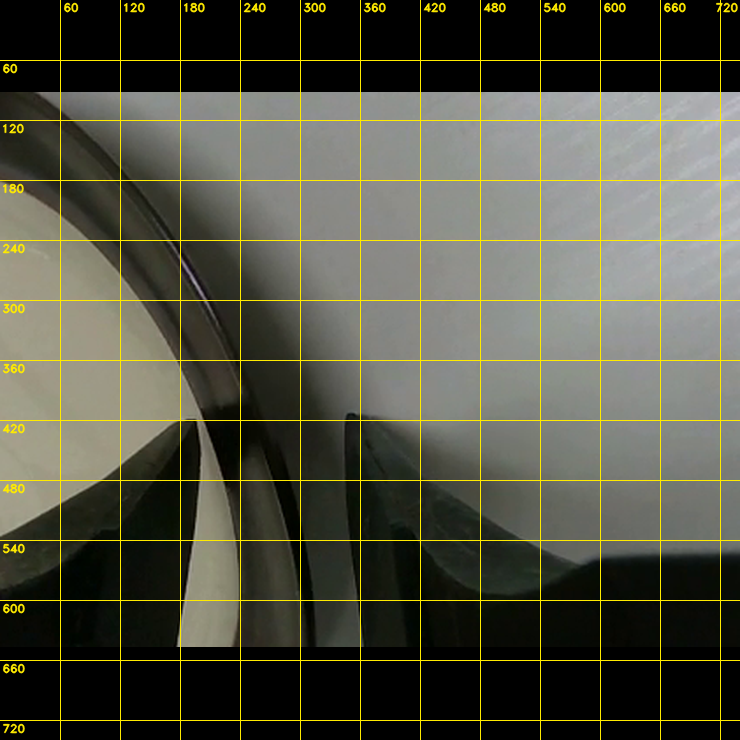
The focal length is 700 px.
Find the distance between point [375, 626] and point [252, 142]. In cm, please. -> 9.8 centimeters.
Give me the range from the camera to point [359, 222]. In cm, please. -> 13.8 centimeters.
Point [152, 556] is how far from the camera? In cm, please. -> 9.7 centimeters.
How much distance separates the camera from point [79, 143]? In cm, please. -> 12.6 centimeters.
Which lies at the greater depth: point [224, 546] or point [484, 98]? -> Point [224, 546].
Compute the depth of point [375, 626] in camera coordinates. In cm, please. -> 10.0 centimeters.
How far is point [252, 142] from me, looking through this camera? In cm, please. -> 14.3 centimeters.
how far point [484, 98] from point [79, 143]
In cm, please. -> 7.6 centimeters.
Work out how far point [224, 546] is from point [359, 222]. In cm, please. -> 7.9 centimeters.
